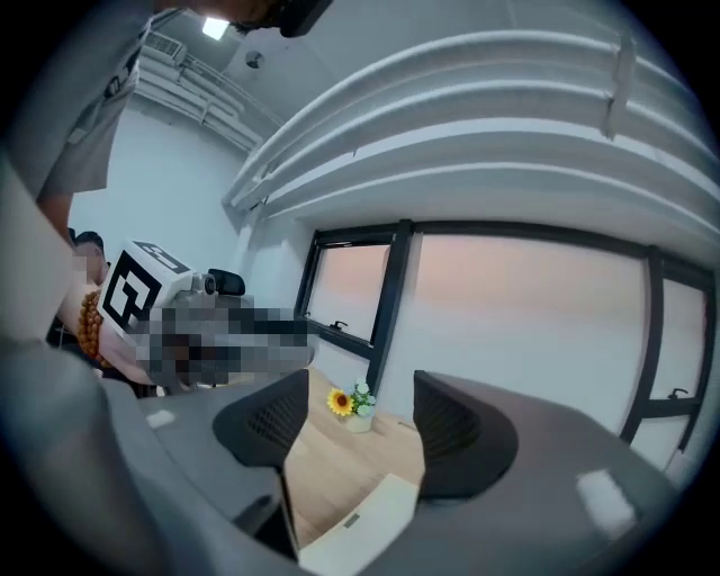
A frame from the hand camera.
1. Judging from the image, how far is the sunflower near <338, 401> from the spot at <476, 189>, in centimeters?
Approximately 101.9 cm
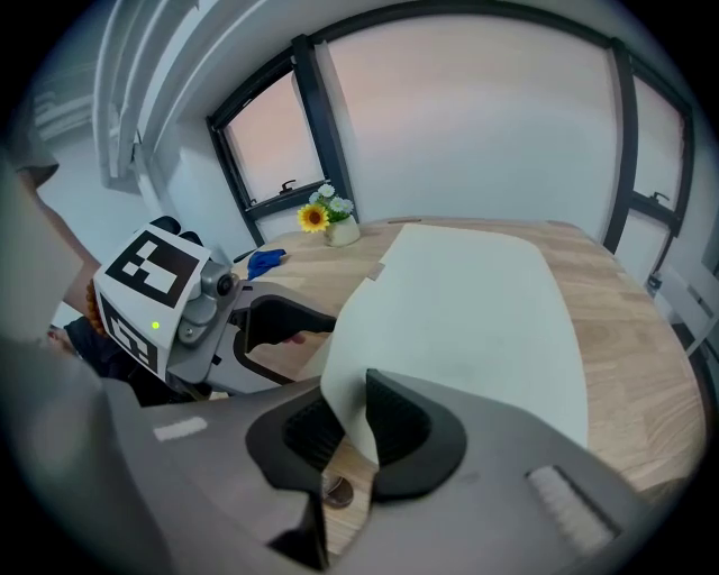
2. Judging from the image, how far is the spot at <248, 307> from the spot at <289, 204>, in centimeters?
Approximately 112.1 cm
